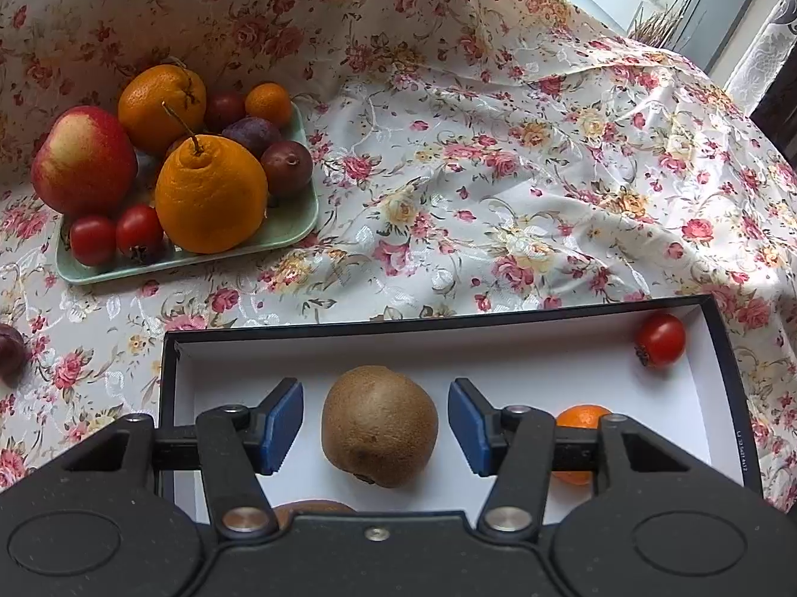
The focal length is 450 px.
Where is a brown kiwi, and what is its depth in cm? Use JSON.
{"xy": [379, 418], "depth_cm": 16.2}
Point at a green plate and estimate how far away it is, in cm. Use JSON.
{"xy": [286, 222], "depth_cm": 28.0}
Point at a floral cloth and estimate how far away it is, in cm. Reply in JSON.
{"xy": [505, 155], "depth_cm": 31.5}
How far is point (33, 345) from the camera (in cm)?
22.3
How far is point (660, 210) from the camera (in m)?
0.306
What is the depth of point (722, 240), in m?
0.263
